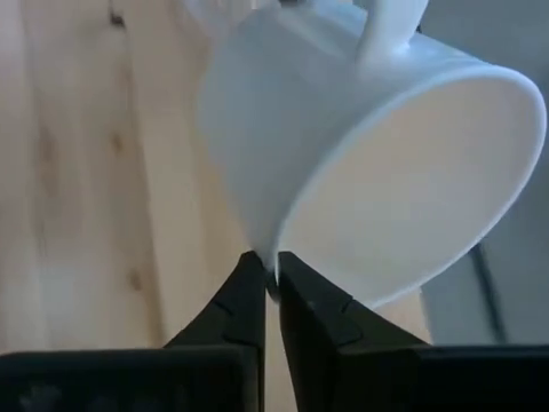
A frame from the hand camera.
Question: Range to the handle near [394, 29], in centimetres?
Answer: Its depth is about 10.3 cm.

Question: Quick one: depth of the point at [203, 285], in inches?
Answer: The camera is 15.2 in from the point at [203, 285].

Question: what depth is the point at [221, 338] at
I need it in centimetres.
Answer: Roughly 5.9 cm from the viewpoint.

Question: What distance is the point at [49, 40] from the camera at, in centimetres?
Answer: About 37.2 cm.

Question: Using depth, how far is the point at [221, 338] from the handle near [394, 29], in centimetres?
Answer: It's about 9.1 cm.

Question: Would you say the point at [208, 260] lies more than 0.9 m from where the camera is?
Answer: nope

